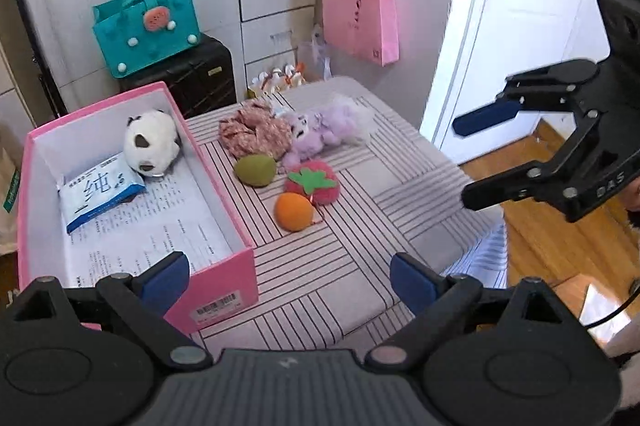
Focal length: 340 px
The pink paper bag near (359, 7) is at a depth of 100.4 cm.
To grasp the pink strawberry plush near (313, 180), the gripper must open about 6.2 cm.
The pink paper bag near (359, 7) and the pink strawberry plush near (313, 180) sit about 84.7 cm from each other.
